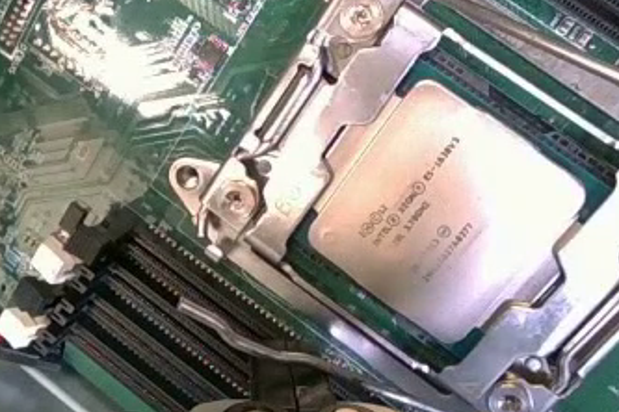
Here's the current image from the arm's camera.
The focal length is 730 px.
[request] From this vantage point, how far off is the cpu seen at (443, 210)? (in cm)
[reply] Estimated at 14.1 centimeters.
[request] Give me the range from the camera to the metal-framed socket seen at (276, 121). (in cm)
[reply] I'd estimate 15.0 centimeters.
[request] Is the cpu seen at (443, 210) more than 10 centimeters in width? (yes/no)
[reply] No
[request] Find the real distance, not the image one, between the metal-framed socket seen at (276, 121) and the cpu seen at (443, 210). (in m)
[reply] Best guess: 0.038 meters.
